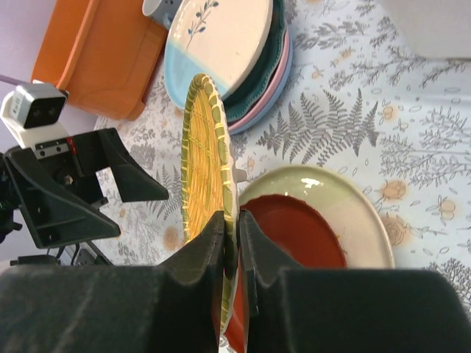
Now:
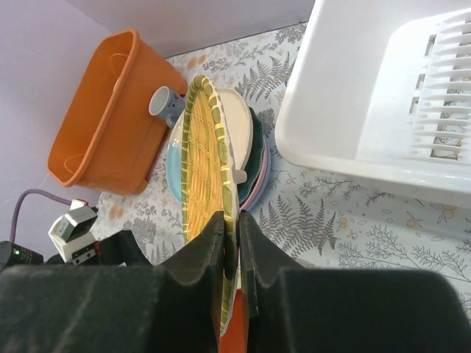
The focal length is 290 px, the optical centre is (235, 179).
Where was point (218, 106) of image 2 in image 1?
moved
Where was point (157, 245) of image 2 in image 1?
[156, 171]
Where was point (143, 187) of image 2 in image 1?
[140, 110]
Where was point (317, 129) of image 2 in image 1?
out of view
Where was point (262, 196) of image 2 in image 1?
[280, 97]
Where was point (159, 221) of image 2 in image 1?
[158, 145]
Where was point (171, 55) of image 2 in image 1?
out of view
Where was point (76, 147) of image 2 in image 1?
[63, 68]
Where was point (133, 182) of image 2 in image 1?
[128, 103]
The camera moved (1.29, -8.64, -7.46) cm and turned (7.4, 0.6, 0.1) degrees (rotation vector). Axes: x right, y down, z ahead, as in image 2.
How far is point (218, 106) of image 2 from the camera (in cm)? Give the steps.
Match in image 1: it moved, so can't triangulate
Depth by eye: about 14.5 cm
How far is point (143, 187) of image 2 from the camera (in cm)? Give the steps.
Match in image 1: (140, 110)
Lens distortion: small
Without the rotation = (140, 110) rotated by (-7.4, -0.6, -0.1) degrees = (139, 149)
Shift in y = 149 - 187 = -38 px
Pixels from centre = 149 - 179 = -30 px
Depth = (focal length * move down - pixels from centre * move ahead) / shift = (290 * (-8.64) - (-30) * (-7.46)) / (-38) = (-2505.6 - 223.8) / (-38) = -2729.4 / (-38) = 71.8 cm
